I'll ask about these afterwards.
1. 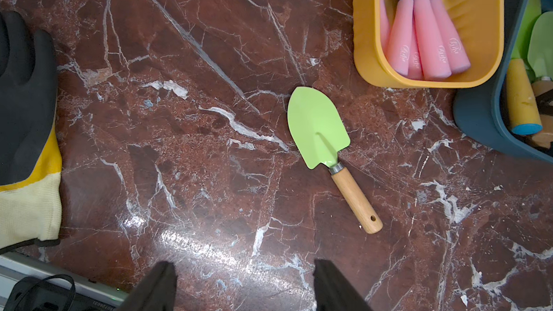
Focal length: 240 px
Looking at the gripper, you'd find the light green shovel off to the right in this shot.
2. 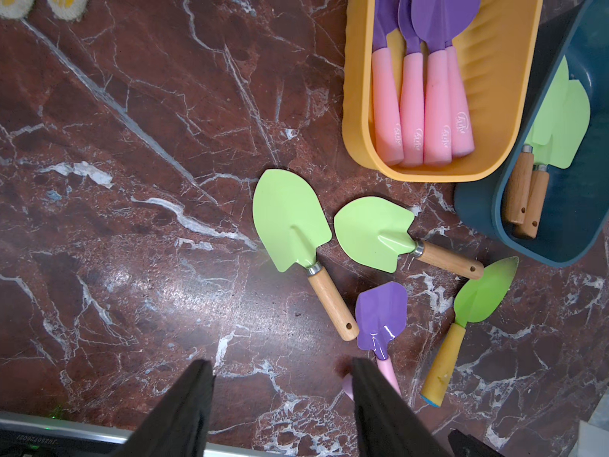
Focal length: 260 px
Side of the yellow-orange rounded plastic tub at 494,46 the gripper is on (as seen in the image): left
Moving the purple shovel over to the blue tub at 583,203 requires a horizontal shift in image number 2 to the right.
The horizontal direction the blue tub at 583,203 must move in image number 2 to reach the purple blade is left.
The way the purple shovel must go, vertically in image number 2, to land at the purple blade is down.
